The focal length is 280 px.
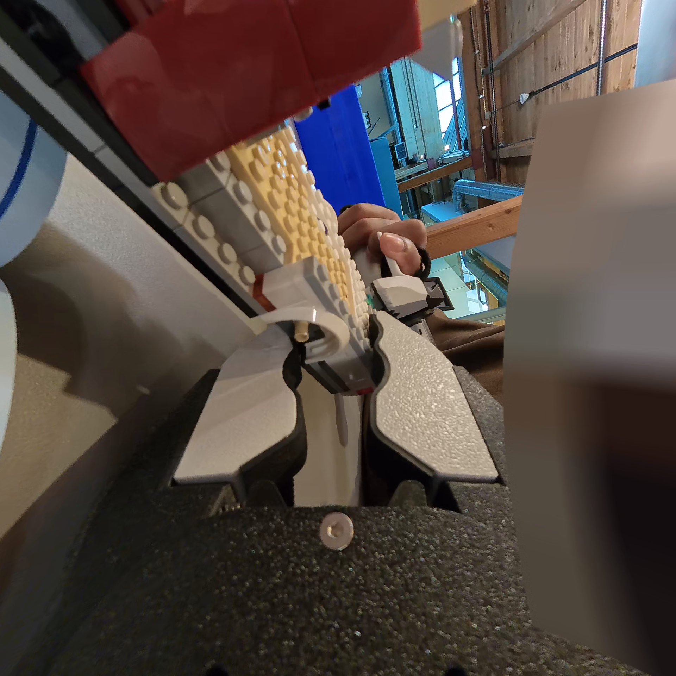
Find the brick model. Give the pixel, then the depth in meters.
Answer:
[292,234], 0.084 meters

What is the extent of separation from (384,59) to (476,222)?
6.442 feet

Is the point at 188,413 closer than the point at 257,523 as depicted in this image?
No

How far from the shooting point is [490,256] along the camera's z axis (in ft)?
14.575

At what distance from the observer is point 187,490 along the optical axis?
6.0 cm

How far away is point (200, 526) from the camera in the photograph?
5.0 cm

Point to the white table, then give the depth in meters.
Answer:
[120,278], 0.101 meters

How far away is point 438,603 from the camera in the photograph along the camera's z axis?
0.042 m

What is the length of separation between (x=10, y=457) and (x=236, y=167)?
3.29 inches

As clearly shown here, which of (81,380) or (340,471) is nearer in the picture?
(81,380)

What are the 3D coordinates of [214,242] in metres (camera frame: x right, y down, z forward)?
(-0.029, -0.023, 0.067)

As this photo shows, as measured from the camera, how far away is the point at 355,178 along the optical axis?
0.436m

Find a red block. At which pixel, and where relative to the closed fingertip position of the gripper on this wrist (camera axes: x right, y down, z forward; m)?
(234, 73), offset (-0.015, -0.030, -0.102)

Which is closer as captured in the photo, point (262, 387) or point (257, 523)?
point (257, 523)

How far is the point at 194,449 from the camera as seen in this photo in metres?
0.068

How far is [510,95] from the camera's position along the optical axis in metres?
4.553

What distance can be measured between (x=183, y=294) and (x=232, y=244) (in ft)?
0.230

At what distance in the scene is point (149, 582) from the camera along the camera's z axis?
0.044 m

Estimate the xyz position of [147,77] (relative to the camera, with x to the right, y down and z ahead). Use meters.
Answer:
(-0.028, -0.039, 0.042)

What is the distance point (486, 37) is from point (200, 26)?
6910 mm
